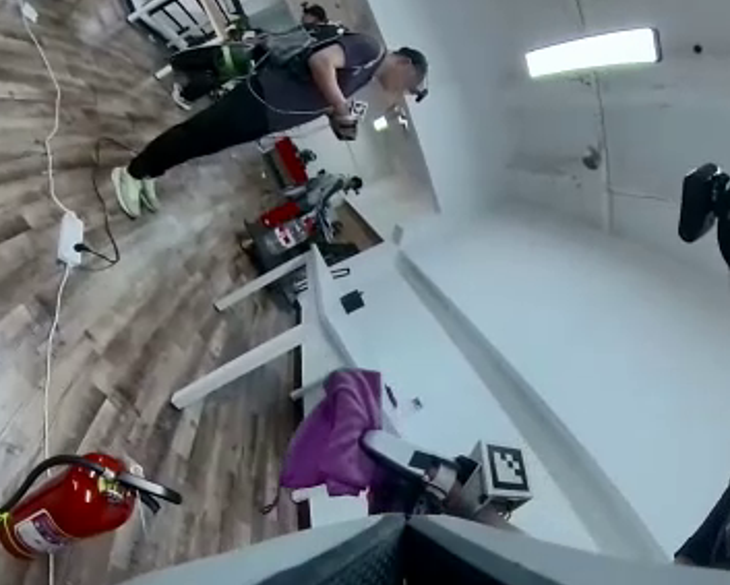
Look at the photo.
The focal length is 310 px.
distance camera to the cloth at pixel (340,433) (m): 0.30
depth excess of the surface at (408,102) over the surface at (131,205) (m): 1.87
greater camera distance (the surface at (309,406), the surface at (642,509)): surface at (309,406)
lens-to-surface at (259,466) distance (m): 1.44
the surface at (530,546) depth (from camera) (m): 0.06
distance camera to the surface at (211,118) (m): 1.40
distance the surface at (642,509) to the cloth at pixel (340,433) (m): 1.27
